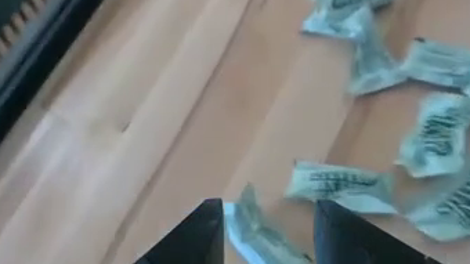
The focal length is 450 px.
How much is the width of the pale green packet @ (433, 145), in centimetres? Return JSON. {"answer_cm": 2.5}
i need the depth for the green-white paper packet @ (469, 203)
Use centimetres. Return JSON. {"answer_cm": 20.3}
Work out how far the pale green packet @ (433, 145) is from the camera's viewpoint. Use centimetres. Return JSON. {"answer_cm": 21.6}
